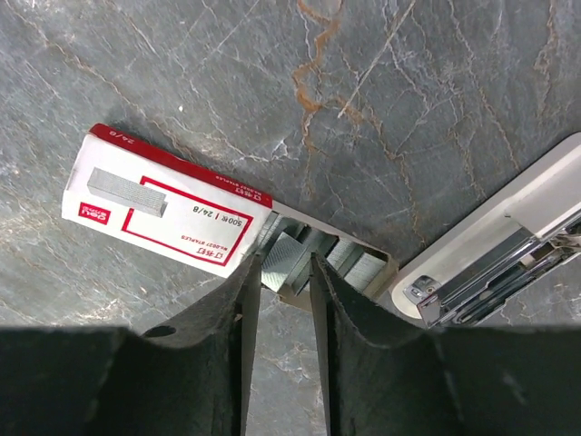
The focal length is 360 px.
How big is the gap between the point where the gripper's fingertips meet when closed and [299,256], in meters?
0.008

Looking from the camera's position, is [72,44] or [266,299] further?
[266,299]

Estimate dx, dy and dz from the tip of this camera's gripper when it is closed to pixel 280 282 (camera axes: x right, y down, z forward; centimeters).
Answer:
(-0.2, 1.0, 0.8)

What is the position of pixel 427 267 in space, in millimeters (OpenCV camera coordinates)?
(61, 22, 156)

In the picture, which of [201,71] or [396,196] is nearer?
[201,71]

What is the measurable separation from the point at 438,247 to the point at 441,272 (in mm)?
11

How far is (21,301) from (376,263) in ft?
0.551

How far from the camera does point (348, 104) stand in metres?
0.129

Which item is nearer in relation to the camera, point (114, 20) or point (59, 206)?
point (114, 20)

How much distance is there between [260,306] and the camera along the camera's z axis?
174 millimetres

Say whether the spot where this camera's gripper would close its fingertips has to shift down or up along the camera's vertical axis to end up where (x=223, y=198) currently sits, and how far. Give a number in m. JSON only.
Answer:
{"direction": "up", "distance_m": 0.026}

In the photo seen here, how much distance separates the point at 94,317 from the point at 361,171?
0.146 meters

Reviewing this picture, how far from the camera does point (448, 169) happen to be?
5.62 inches

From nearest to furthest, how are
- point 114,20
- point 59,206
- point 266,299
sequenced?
point 114,20, point 59,206, point 266,299

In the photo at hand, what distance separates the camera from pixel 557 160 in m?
0.132

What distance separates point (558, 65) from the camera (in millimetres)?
125

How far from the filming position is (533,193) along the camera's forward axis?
136 millimetres

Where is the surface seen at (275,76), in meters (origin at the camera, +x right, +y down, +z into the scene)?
(-0.005, -0.049, 0.123)

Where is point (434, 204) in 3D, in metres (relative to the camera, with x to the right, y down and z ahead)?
(0.062, -0.006, 0.150)

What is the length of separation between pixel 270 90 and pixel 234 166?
0.105ft

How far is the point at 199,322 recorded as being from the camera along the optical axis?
0.080 meters

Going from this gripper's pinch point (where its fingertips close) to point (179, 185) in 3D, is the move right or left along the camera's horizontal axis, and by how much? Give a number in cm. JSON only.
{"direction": "left", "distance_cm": 3.8}

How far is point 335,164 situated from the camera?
5.51 inches

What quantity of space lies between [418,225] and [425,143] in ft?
0.122

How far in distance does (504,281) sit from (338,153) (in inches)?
3.24

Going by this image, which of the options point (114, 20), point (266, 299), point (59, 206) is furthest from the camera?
point (266, 299)

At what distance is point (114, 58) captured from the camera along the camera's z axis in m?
0.118
